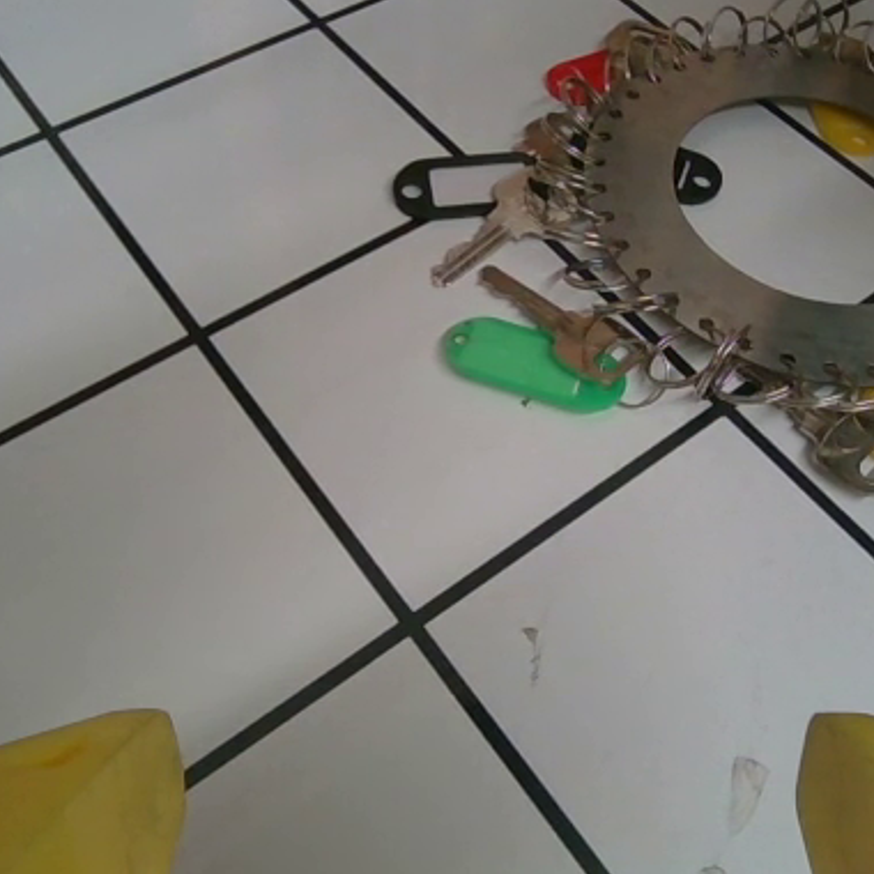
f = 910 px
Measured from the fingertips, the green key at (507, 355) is 0.16 meters away.
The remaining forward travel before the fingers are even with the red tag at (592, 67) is 0.26 meters.
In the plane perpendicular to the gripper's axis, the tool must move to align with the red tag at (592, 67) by 0.04 meters right and 0.04 meters up.
